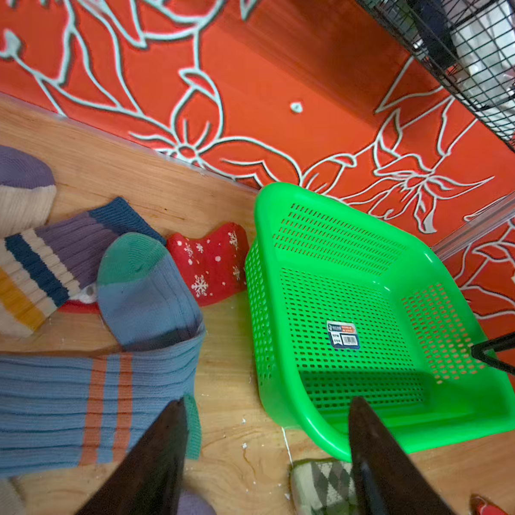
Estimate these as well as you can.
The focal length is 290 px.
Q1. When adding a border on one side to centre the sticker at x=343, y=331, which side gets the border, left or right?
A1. right

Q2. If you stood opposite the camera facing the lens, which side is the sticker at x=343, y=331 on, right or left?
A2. left

